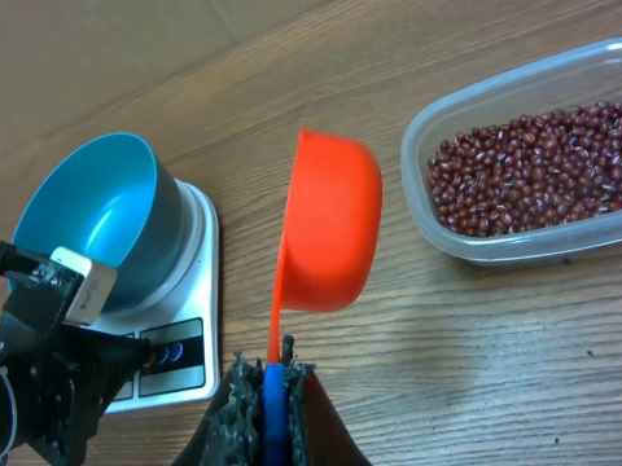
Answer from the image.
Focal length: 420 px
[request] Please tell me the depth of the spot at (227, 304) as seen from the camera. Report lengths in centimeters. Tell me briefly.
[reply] The spot at (227, 304) appears at a camera distance of 36.5 centimeters.
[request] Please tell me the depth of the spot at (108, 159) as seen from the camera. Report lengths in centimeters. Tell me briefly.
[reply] The spot at (108, 159) appears at a camera distance of 38.8 centimeters.
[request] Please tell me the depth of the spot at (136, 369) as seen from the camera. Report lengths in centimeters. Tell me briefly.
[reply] The spot at (136, 369) appears at a camera distance of 33.3 centimeters.
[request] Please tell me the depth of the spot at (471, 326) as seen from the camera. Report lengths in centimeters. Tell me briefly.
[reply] The spot at (471, 326) appears at a camera distance of 28.4 centimeters.
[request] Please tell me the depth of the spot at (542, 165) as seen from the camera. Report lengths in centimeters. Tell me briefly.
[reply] The spot at (542, 165) appears at a camera distance of 26.7 centimeters.
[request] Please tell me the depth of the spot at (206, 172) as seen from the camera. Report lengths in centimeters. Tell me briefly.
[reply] The spot at (206, 172) appears at a camera distance of 45.3 centimeters.
